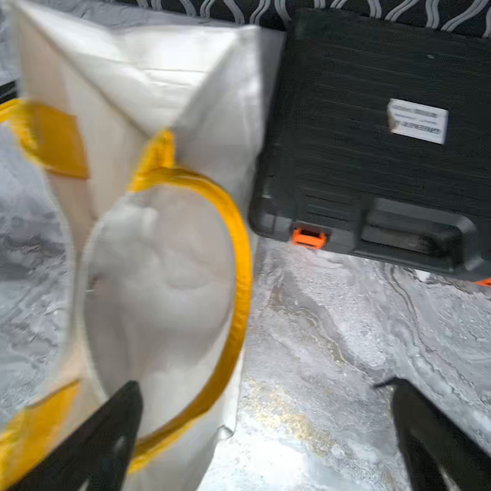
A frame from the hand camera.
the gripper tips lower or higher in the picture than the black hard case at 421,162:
lower
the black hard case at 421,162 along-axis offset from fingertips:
26.2 centimeters
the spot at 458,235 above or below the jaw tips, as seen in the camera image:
above
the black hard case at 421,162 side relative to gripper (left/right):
right
